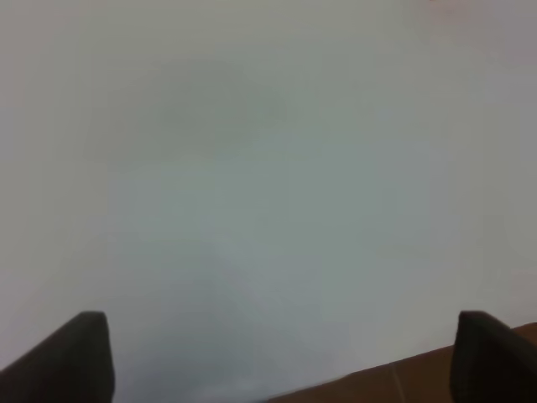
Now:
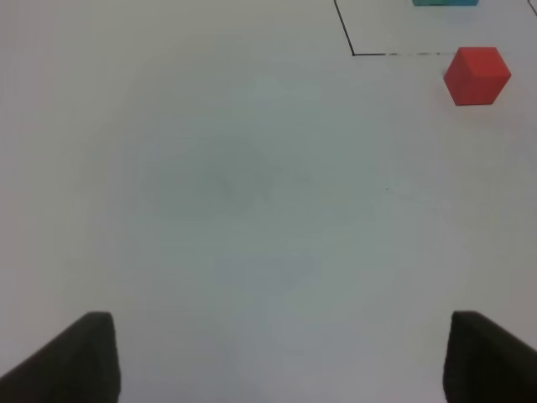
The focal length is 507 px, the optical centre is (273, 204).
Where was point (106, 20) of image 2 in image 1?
out of view
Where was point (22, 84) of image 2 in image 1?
out of view
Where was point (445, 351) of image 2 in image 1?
[435, 271]
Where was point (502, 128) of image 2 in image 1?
[482, 22]
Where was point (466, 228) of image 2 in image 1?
[450, 139]
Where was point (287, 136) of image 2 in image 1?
[252, 58]
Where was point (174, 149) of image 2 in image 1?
[129, 88]
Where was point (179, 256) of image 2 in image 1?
[153, 207]
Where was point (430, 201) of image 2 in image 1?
[412, 113]
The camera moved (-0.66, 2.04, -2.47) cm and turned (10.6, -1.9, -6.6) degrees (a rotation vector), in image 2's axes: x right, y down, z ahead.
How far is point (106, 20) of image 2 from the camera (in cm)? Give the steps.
Match in image 1: out of view, so can't triangulate
Depth ~ 52.5 cm
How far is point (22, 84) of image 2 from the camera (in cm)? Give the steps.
Match in image 1: out of view, so can't triangulate
Depth ~ 46.3 cm
